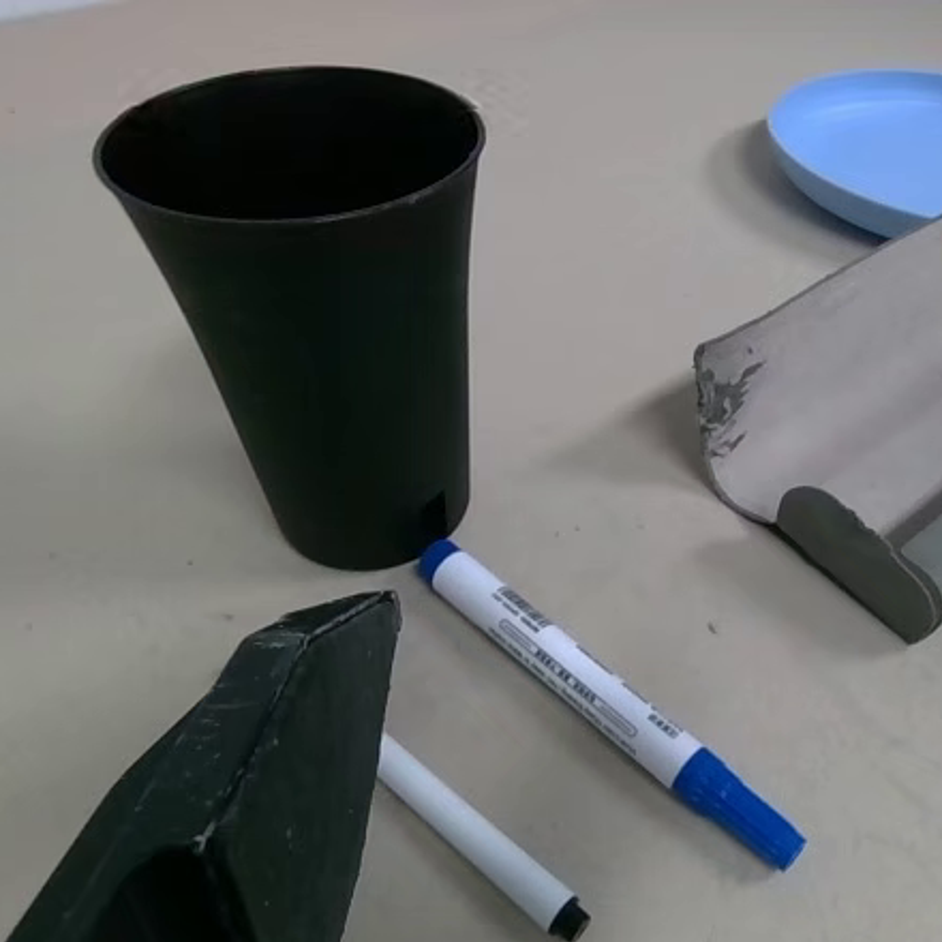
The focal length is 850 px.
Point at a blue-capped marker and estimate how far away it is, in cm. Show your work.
Pixel: (542, 647)
Edge pixels: (424, 553), (795, 856)
Size in the image = sqrt((795 - 424)^2 + (856 - 553)^2) = 479 px
Actual size: about 12.1 cm
Distance = focal length * actual size / size in the image = 850 * 12.1 / 479 = 21.5 cm
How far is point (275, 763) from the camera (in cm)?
6.8
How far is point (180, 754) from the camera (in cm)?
6.5
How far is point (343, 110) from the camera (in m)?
0.21
